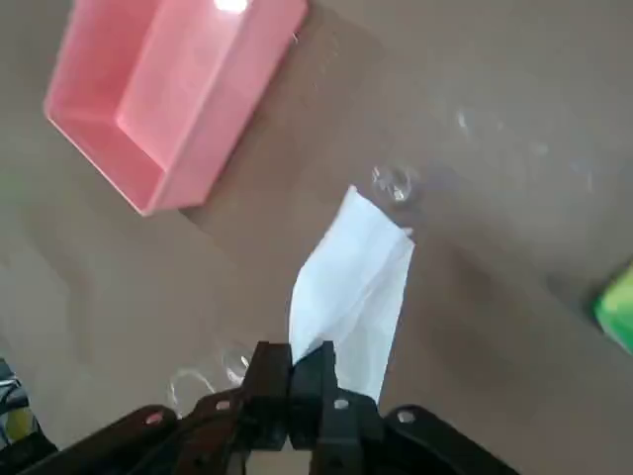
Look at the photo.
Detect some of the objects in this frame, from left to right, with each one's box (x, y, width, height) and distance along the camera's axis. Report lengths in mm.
pink plastic container: [45, 0, 262, 215], 564 mm
clear plastic piece: [167, 343, 85, 75], 568 mm
clear plastic piece: [372, 164, 50, 44], 428 mm

